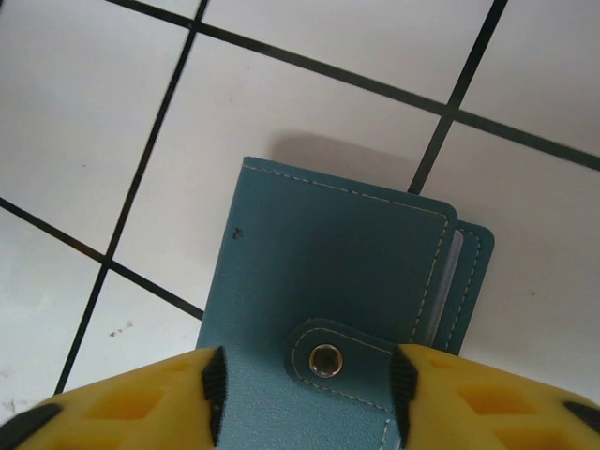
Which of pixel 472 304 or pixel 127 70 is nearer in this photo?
pixel 472 304

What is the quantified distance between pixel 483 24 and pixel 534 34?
1.5 cm

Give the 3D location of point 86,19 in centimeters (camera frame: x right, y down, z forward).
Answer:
(-8.9, -8.8, 15.4)

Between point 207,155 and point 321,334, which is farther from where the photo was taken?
point 207,155

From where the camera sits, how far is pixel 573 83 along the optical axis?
0.109m

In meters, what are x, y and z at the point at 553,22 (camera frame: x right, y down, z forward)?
(0.076, -0.062, 0.110)

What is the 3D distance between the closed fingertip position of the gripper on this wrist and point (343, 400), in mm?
22

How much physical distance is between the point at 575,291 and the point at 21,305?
8.41 inches

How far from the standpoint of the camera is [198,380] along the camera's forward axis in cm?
7.3

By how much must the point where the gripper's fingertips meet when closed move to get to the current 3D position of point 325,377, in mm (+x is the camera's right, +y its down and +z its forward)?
(5, 8, 12)

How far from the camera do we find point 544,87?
111mm

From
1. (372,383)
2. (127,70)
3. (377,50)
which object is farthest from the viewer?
(127,70)

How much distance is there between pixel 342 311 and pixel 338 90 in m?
0.074

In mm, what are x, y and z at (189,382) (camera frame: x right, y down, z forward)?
(-21, 30, 71)

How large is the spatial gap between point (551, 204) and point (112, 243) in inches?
6.22

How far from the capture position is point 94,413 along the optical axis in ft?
0.206

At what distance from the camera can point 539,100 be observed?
4.39 inches

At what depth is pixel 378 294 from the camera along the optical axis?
0.103 m

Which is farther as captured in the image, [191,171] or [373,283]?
[191,171]

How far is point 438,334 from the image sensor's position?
0.355 ft

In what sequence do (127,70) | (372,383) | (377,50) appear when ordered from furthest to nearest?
(127,70), (377,50), (372,383)

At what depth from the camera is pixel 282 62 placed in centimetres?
13.2

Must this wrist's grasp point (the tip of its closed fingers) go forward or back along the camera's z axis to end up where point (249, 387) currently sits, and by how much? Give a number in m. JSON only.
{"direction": "forward", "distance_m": 0.020}

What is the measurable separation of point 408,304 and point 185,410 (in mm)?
63

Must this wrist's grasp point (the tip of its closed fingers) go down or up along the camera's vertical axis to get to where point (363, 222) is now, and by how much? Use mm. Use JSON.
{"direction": "up", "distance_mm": 36}

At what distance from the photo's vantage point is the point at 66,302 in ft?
0.515

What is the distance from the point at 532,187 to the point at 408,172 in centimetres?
3.7
